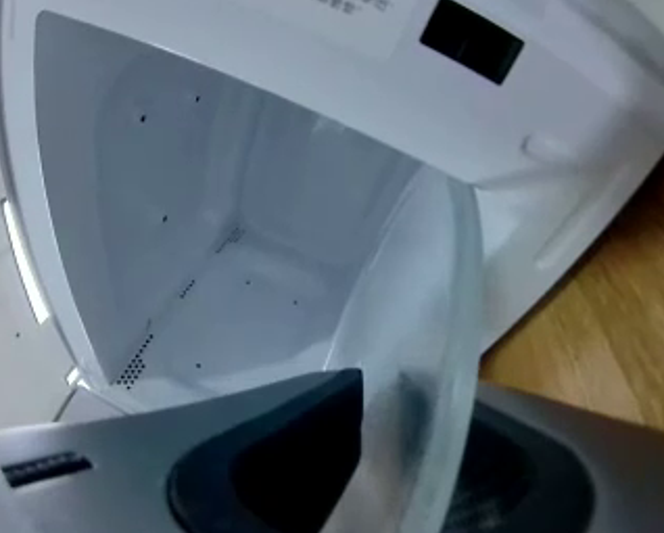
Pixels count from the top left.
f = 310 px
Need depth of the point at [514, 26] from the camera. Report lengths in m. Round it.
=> The z-distance from the camera to the point at [514, 26] is 0.05 meters.
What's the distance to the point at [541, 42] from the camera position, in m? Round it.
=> Seen from the camera, the point at [541, 42] lies at a depth of 0.05 meters.
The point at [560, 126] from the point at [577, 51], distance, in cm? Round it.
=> The distance from the point at [560, 126] to the point at [577, 51] is 2 centimeters.
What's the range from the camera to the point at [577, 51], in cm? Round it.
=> The estimated depth of the point at [577, 51] from the camera is 5 centimeters.
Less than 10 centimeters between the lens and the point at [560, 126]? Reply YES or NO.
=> YES.
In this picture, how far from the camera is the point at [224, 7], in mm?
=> The camera sees the point at [224, 7] at a depth of 62 millimeters.
